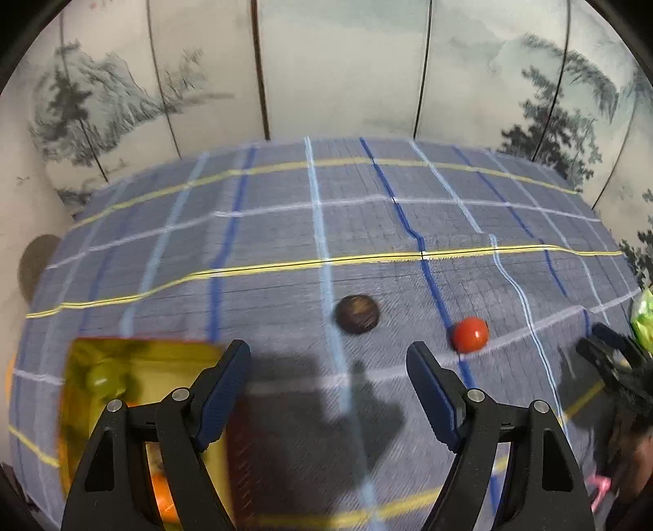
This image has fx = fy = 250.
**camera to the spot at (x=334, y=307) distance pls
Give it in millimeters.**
roughly 219 mm

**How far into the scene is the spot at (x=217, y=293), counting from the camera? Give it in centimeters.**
roughly 21.9 cm

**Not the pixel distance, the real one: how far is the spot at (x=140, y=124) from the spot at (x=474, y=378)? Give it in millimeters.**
roughly 1297 mm

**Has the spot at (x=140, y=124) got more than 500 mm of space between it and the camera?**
yes

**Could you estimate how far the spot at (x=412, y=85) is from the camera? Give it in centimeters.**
roughly 58.2 cm

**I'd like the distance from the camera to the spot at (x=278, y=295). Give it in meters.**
roughly 0.223 m

